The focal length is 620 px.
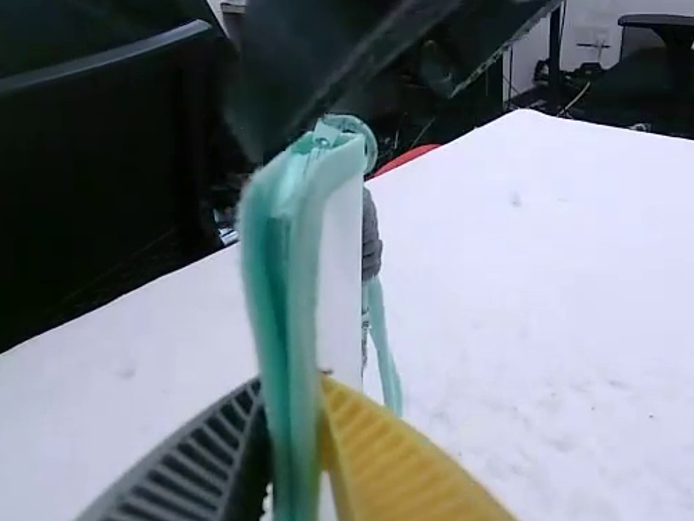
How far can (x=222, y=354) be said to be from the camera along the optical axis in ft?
1.38

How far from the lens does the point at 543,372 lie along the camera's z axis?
1.180 feet

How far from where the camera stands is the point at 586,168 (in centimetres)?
55.1

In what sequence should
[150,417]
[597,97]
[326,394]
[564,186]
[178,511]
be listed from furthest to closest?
[597,97] > [564,186] > [150,417] > [326,394] > [178,511]

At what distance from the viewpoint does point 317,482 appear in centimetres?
12.4

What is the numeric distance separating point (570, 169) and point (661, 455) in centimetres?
31.0

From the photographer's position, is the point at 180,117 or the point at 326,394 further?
the point at 180,117

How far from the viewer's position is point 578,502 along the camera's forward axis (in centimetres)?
28.8

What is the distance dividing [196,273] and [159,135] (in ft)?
0.88

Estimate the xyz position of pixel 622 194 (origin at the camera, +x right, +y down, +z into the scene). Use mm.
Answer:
(219, -52, 506)

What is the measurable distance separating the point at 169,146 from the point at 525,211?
42.5cm

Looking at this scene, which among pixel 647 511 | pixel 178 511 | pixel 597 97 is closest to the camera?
pixel 178 511

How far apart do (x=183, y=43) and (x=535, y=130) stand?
382 mm

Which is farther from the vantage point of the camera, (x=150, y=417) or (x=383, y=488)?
(x=150, y=417)

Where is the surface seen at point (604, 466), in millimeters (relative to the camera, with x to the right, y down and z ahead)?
(123, 98, 302)

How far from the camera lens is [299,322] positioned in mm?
125

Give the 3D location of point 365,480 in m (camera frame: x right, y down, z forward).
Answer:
(0.003, 0.037, 0.105)

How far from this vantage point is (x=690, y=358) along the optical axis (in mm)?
351

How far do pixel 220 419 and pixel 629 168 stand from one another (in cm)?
50.9

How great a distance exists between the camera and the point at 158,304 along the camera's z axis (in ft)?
1.59

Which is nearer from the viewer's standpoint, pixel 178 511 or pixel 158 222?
pixel 178 511

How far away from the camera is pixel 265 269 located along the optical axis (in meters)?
0.12

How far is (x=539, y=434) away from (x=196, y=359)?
0.23 metres
